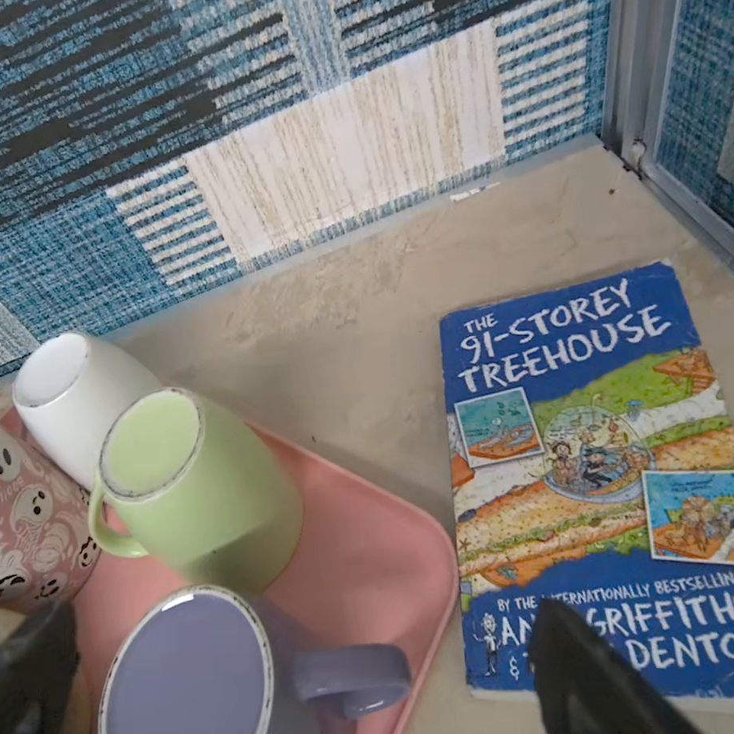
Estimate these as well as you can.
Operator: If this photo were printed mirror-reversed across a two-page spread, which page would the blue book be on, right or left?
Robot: left
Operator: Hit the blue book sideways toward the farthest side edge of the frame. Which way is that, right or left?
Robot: left
